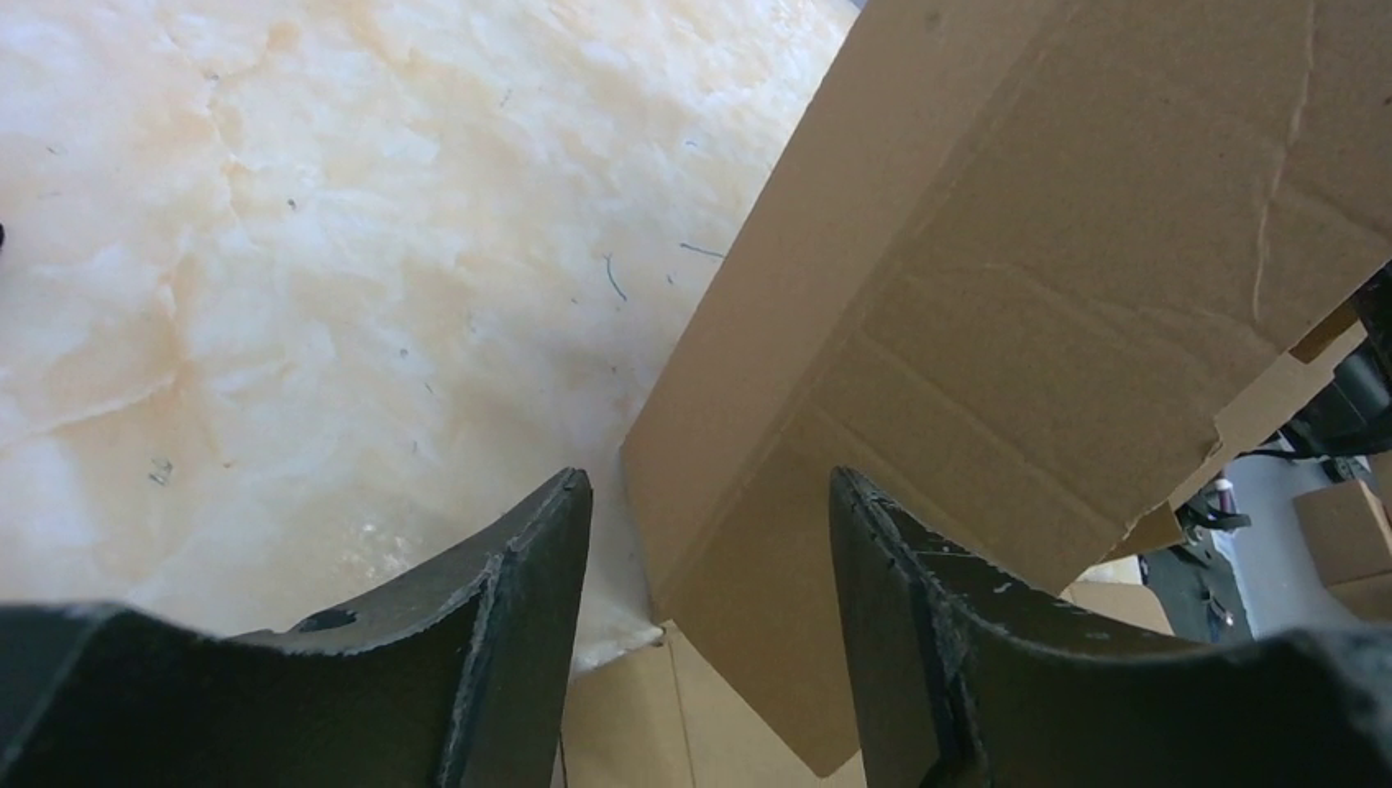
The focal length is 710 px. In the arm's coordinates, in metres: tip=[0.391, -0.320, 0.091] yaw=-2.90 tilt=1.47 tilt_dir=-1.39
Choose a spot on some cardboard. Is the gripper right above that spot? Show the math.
Cardboard: at (1071, 217)
Going straight down, the gripper lands at: (572, 586)
Offset right in the picture ≈ 0.028 m
Offset up in the picture ≈ 0.025 m
Picture right, in the arm's axes = (cos(yaw), sin(yaw)) = (cos(-2.90), sin(-2.90)) = (-0.971, -0.239)
Picture up, in the arm's axes = (-sin(yaw), cos(yaw)) = (0.239, -0.971)
Move = offset right × picture right + offset up × picture up = 0.028 × (-0.971, -0.239) + 0.025 × (0.239, -0.971) = (-0.021, -0.031) m
New position = tip + move = (0.391, -0.320) + (-0.021, -0.031) = (0.370, -0.351) m
Distance to move = √((-0.021)² + (-0.031)²) = 0.037 m
Lined up (within 0.02 m)? 0.037 ≥ 0.02, so no
